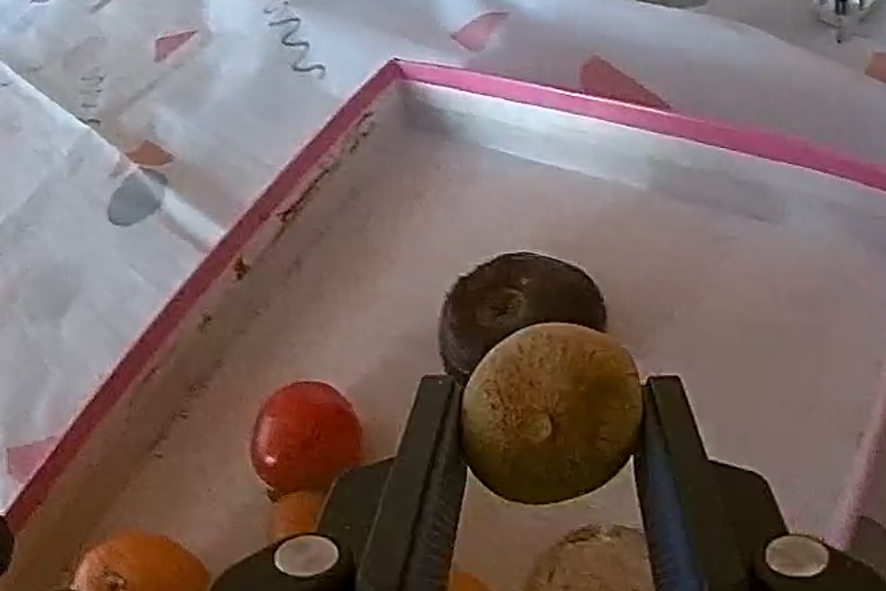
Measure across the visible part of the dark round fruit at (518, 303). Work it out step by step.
True span ≈ 4.2 cm
Edges: (437, 331), (592, 278)
Apparent span = √((592 - 437)² + (331 - 278)²) = 164 px
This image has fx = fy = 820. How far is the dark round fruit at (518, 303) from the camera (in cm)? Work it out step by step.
Distance = focal length × true span / apparent span = 820 × 4.2 / 164 = 21.0 cm
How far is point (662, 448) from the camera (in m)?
0.100
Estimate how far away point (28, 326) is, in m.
0.265
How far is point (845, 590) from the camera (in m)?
0.071
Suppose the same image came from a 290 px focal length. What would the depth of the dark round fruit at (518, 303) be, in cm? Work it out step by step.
Distance = focal length × true span / apparent span = 290 × 4.2 / 164 = 7.4 cm
